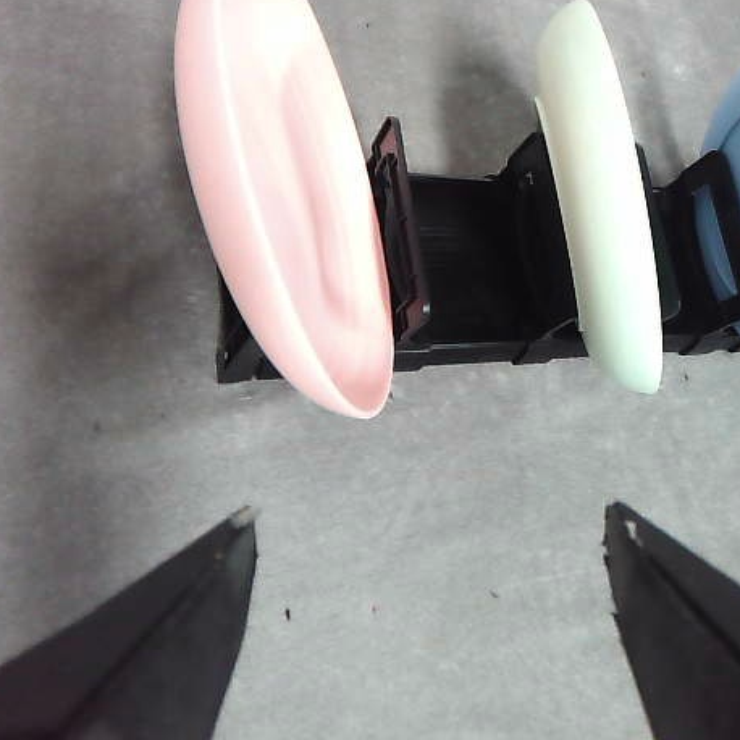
Along the approach direction, how far is the rack at column 469, row 273 past the fingertips (inches)? Reply in plain English.

12.5 inches.

For alignment with the rack at column 469, row 273, is a rightward move of the end effector required?

Yes

